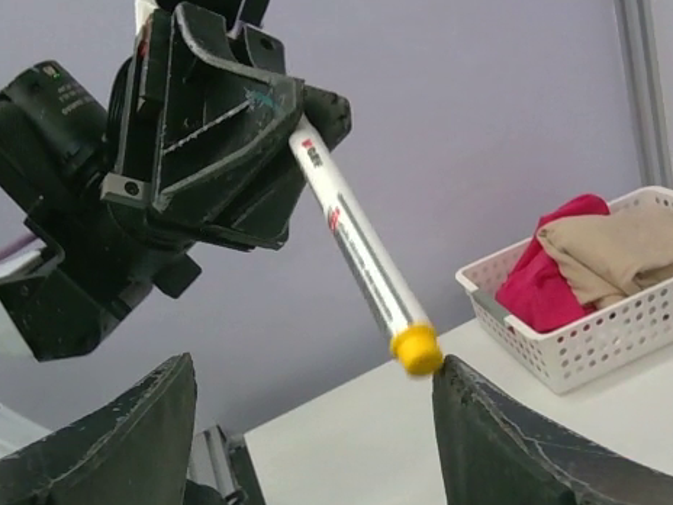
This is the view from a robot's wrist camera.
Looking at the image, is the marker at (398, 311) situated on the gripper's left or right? Confirmed: right.
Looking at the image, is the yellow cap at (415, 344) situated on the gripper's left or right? Confirmed: right.
